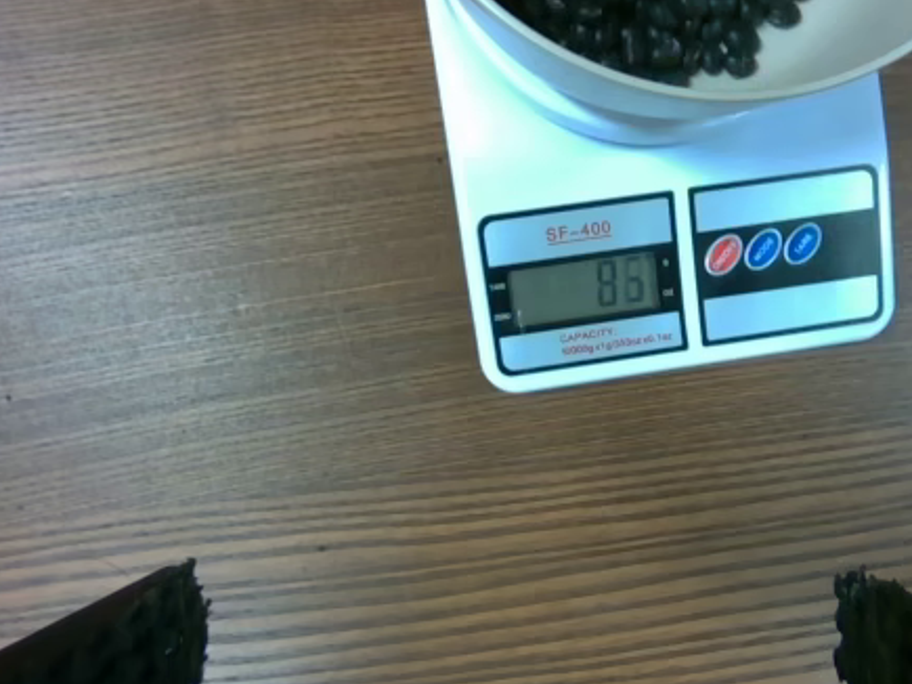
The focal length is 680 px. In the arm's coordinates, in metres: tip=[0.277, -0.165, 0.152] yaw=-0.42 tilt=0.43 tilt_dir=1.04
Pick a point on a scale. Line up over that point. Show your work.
Scale: at (686, 252)
Where the gripper would land: (513, 445)
Gap right in the image ≈ 0.060 m
Gap up in the image ≈ 0.071 m
Image right, in the arm's axes = (cos(yaw), sin(yaw)) = (cos(-0.42), sin(-0.42)) = (0.913, -0.408)
Image up, in the arm's axes = (-sin(yaw), cos(yaw)) = (0.408, 0.913)
Move = gap right · image right + gap up · image up = 0.060 · (0.913, -0.408) + 0.071 · (0.408, 0.913) = (0.084, 0.040) m
Goal = tip + move = (0.277, -0.165) + (0.084, 0.040) = (0.361, -0.125) m
Length of the move = √(0.084² + 0.040²) = 0.093 m
Lined up to begin with (within 0.02 m)? 0.093 ≥ 0.02, so no
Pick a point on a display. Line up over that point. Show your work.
Display: at (602, 286)
Where the gripper would land: (513, 445)
Gap right in the image ≈ 0.031 m
Gap up in the image ≈ 0.059 m
Image right, in the arm's axes = (cos(yaw), sin(yaw)) = (cos(-0.42), sin(-0.42)) = (0.913, -0.408)
Image up, in the arm's axes = (-sin(yaw), cos(yaw)) = (0.408, 0.913)
Move = gap right · image right + gap up · image up = 0.031 · (0.913, -0.408) + 0.059 · (0.408, 0.913) = (0.052, 0.041) m
Goal = tip + move = (0.277, -0.165) + (0.052, 0.041) = (0.329, -0.124) m
Length of the move = √(0.052² + 0.041²) = 0.066 m
Lined up to begin with (within 0.02 m)? 0.066 ≥ 0.02, so no
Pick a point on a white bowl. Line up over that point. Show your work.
White bowl: at (862, 28)
Where the gripper would land: (513, 445)
Gap right in the image ≈ 0.096 m
Gap up in the image ≈ 0.127 m
Image right, in the arm's axes = (cos(yaw), sin(yaw)) = (cos(-0.42), sin(-0.42)) = (0.913, -0.408)
Image up, in the arm's axes = (-sin(yaw), cos(yaw)) = (0.408, 0.913)
Move = gap right · image right + gap up · image up = 0.096 · (0.913, -0.408) + 0.127 · (0.408, 0.913) = (0.139, 0.077) m
Goal = tip + move = (0.277, -0.165) + (0.139, 0.077) = (0.416, -0.088) m
Length of the move = √(0.139² + 0.077²) = 0.159 m
Lined up to begin with (within 0.02 m)? 0.159 ≥ 0.02, so no
